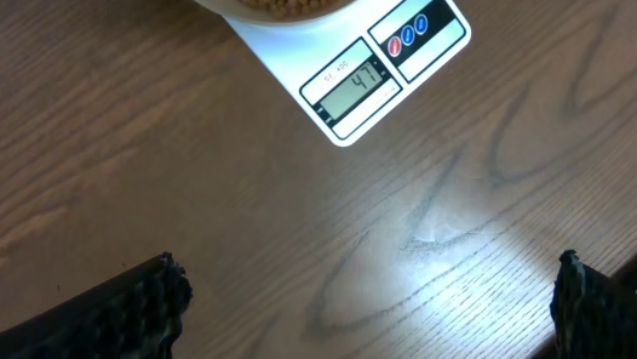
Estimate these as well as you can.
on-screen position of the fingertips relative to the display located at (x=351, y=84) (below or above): below
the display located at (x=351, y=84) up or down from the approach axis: down
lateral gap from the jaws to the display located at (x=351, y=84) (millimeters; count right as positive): -17
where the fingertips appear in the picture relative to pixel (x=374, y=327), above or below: above
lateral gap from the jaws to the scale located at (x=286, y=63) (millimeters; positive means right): -68
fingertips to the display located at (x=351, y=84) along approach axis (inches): 9
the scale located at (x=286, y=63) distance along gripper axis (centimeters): 23
